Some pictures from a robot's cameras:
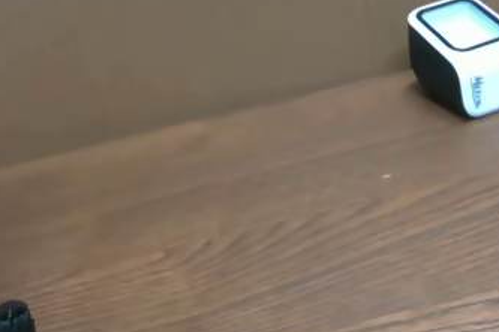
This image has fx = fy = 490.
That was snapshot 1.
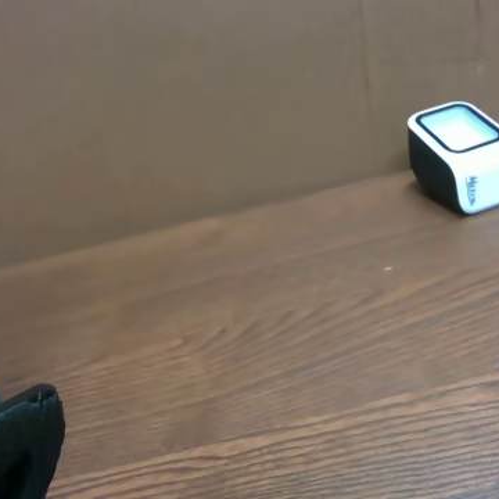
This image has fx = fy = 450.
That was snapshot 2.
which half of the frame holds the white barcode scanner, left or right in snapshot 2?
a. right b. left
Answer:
a
